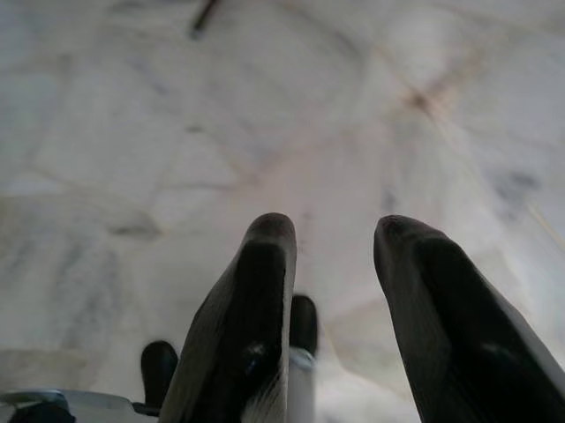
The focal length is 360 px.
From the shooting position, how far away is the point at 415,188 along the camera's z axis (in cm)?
67.8

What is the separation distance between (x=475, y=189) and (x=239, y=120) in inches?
19.70

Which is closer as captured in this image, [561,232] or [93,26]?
[561,232]

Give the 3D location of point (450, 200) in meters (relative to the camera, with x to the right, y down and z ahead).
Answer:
(0.314, -0.020, 0.663)

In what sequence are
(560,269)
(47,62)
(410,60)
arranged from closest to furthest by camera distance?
1. (560,269)
2. (410,60)
3. (47,62)

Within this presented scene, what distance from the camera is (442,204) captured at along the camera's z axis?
664 millimetres

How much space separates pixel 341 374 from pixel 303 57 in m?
0.659

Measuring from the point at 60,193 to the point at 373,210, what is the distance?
69.9 cm

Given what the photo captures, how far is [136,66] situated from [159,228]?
0.400 m

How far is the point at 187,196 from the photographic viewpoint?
2.519 ft

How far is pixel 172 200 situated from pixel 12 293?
0.410 m

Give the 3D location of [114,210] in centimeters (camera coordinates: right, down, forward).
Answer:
(-37.3, -0.2, 78.7)

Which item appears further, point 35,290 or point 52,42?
point 52,42

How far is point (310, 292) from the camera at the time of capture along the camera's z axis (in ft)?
2.136

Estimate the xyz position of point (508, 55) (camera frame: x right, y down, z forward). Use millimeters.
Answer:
(486, -335, 759)

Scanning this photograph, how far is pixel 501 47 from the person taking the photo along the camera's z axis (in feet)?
2.506

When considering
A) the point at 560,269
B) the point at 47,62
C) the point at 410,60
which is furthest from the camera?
the point at 47,62

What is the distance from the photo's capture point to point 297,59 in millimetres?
804

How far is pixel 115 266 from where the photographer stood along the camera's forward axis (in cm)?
75.1

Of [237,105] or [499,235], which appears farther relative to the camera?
[237,105]

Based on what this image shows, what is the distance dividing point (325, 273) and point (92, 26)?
0.823 meters

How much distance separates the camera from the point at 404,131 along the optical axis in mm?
713

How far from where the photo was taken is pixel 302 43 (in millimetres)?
810
